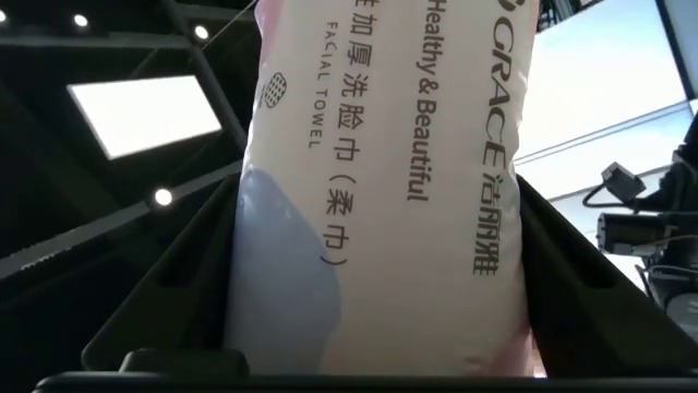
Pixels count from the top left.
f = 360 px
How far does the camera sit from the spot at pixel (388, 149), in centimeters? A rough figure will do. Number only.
8
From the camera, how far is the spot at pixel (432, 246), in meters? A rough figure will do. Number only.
0.08
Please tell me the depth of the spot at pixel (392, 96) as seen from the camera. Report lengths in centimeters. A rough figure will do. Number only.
8
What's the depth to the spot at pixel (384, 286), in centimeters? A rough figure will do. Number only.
8
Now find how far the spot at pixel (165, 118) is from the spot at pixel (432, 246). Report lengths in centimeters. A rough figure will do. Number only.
269
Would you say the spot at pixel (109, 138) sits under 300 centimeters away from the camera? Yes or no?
Yes
